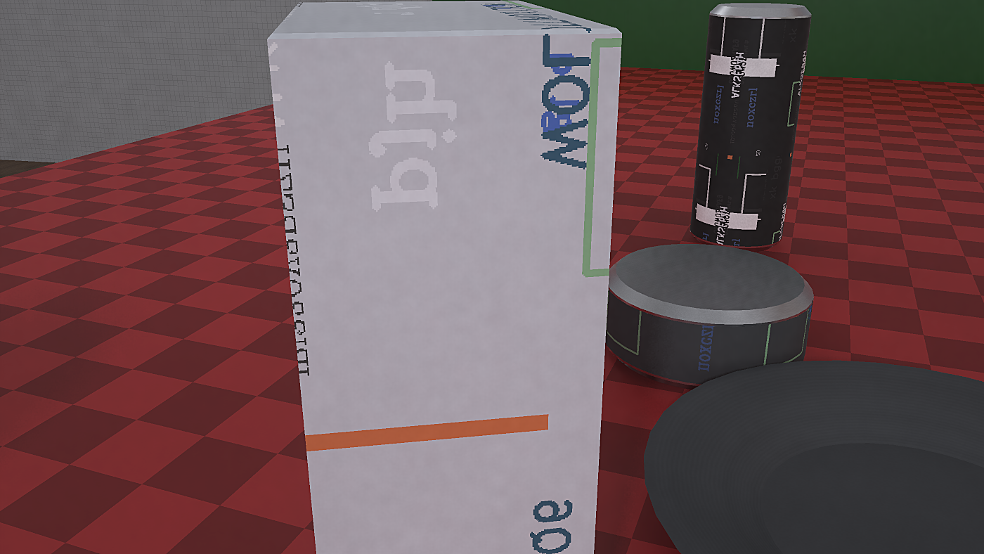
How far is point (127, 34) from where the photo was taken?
117.26 inches

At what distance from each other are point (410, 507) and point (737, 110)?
34.4 cm

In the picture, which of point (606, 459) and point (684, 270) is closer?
point (606, 459)

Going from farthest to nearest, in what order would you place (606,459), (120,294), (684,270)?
(120,294) > (684,270) > (606,459)

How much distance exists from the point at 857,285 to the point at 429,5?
316 mm

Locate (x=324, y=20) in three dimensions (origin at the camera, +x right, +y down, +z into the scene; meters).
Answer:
(-0.032, -0.049, 0.159)

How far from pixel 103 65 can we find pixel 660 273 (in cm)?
316.8

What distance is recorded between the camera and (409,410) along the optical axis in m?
0.163

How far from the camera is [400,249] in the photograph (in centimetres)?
15.0

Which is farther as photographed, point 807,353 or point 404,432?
point 807,353

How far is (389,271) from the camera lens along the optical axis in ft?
0.497

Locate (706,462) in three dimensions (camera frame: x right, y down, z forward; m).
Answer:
(0.067, 0.058, 0.262)

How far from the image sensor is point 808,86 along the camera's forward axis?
3.495 feet

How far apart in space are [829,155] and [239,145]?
0.513 metres

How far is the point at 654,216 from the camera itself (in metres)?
0.543

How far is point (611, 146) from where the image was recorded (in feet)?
0.491

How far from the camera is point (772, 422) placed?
0.288 meters

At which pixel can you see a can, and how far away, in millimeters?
(705, 312), 316 millimeters
